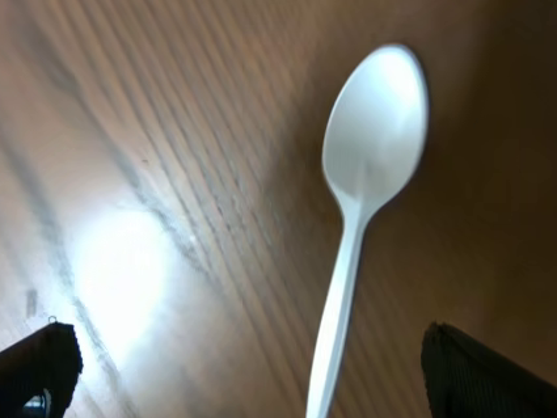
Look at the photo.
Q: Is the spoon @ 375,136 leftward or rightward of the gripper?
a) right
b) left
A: a
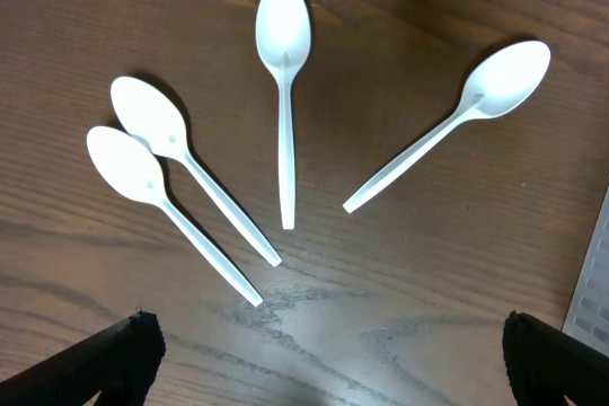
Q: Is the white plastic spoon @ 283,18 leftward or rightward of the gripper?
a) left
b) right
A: a
